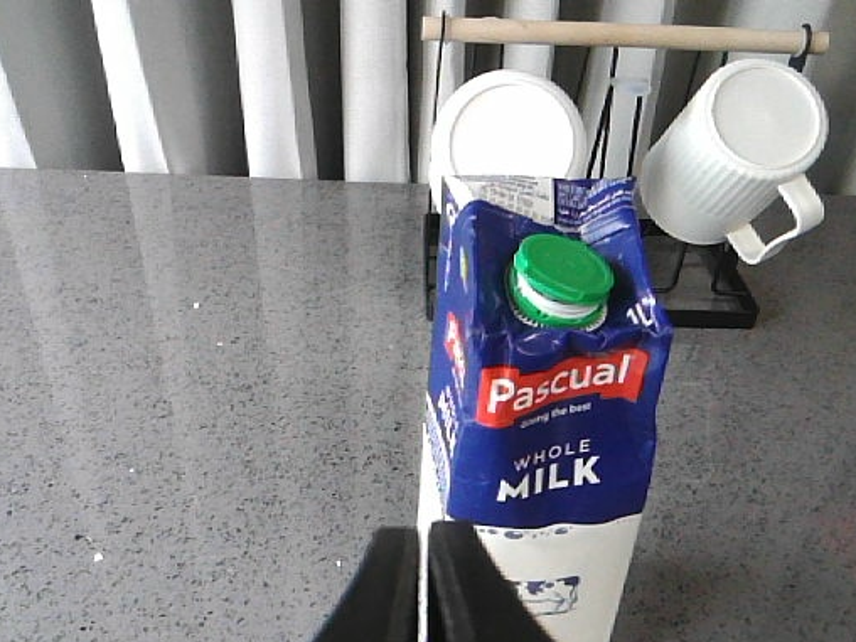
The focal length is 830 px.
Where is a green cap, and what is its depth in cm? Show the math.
Pixel: (560, 278)
Edges: (509, 277), (611, 284)
Apparent span = √((611 − 509)² + (284 − 277)²) = 102 px
True span ≈ 3.0 cm
Depth = focal length × true span / apparent span = 830 × 3.0 / 102 = 24.4 cm
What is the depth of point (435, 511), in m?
0.300
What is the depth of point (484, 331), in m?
0.236
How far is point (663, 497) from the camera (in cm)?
44.0
